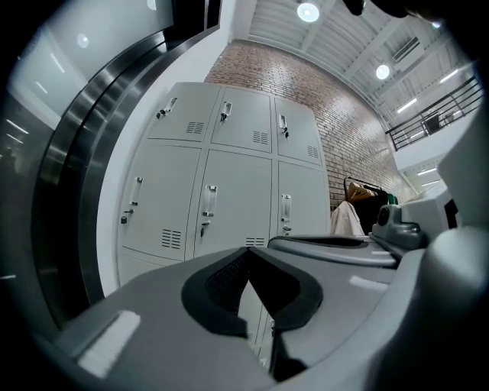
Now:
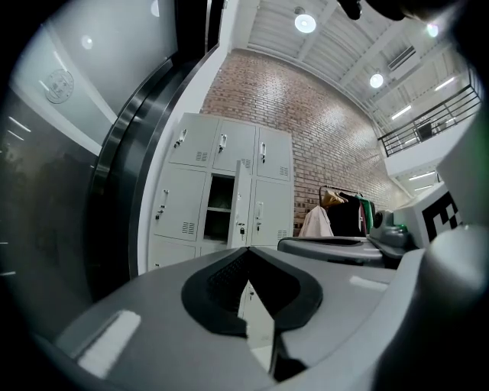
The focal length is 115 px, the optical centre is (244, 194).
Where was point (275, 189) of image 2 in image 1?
[304, 174]
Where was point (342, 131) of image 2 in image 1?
[354, 121]
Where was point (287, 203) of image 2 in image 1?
[322, 194]
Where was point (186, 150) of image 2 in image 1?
[174, 122]
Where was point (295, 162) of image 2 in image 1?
hidden
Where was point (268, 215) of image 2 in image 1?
[298, 214]
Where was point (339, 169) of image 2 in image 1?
[356, 161]
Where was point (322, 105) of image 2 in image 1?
[330, 93]
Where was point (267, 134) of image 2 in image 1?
[285, 106]
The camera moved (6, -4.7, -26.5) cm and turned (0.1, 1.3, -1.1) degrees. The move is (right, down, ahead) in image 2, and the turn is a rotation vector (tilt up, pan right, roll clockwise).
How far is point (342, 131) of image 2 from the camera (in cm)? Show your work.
Same point in image 1: (354, 121)
Lens distortion: too large to triangulate
Estimated depth ~ 185.2 cm
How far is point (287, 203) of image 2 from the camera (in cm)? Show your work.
Same point in image 1: (322, 194)
Lens distortion: too large to triangulate
Estimated depth ~ 76.3 cm
